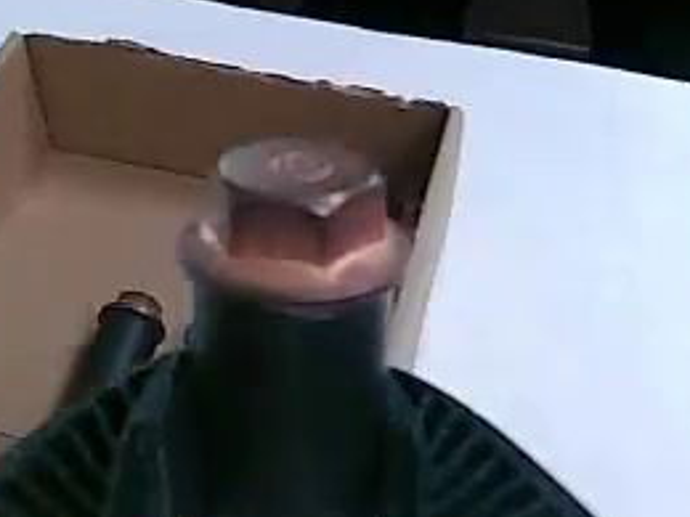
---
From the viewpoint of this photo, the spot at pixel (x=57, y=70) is 15.7 inches away.
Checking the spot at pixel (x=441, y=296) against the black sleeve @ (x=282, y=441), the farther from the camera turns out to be the spot at pixel (x=441, y=296).
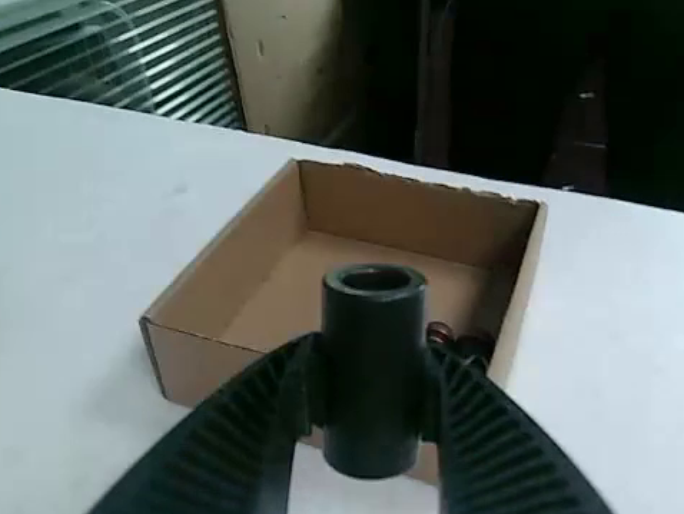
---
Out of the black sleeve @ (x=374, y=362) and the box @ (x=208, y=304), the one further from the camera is the box.
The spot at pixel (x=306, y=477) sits 10.5 inches from the camera.
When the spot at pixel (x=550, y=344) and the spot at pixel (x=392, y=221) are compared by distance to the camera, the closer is the spot at pixel (x=550, y=344).
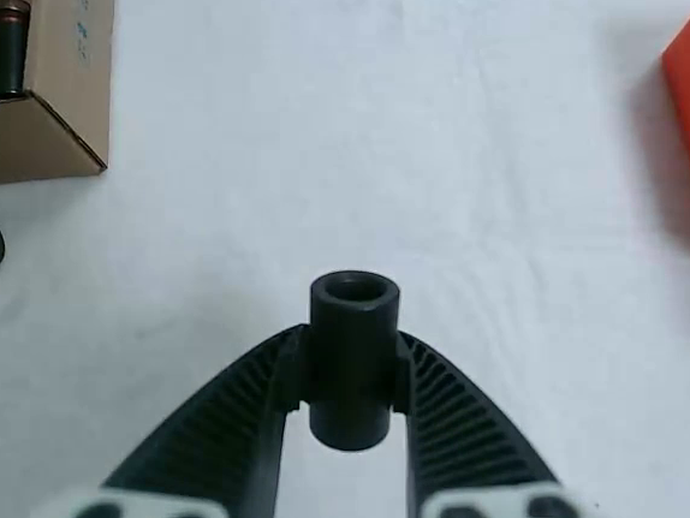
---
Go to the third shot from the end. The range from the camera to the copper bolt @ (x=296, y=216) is 4.6 inches.
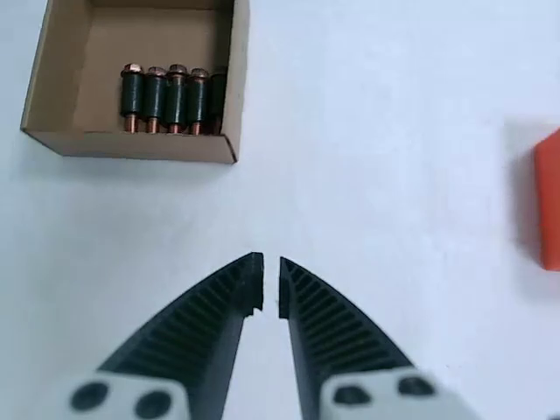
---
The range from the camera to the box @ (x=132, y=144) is 11.3 inches.
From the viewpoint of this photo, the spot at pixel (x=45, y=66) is 11.8 inches away.
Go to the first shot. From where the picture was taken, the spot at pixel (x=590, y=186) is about 16.8 inches away.
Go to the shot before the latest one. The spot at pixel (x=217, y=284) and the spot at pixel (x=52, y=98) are 3.1 inches apart.
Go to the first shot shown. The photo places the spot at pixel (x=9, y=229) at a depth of 15.8 inches.
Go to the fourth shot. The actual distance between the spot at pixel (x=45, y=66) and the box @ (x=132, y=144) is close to 3.8 inches.
